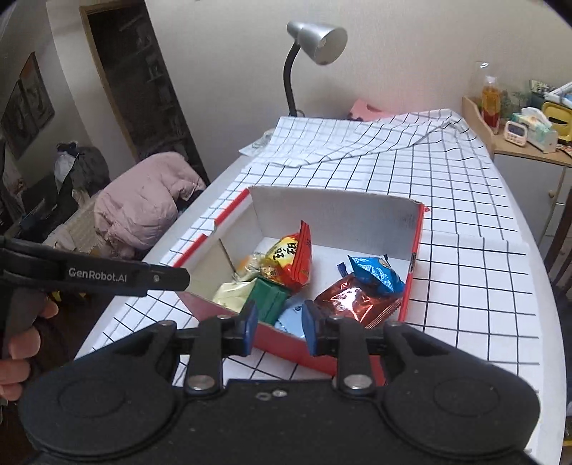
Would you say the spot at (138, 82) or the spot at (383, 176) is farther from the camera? spot at (138, 82)
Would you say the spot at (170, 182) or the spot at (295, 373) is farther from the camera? spot at (170, 182)
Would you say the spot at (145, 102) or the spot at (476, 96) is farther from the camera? spot at (145, 102)
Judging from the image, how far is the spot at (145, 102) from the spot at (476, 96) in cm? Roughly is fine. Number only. 359
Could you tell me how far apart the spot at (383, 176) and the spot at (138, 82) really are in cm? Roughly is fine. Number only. 350
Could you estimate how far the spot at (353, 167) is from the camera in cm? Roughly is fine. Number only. 63
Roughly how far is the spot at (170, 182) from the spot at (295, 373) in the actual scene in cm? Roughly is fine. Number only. 103
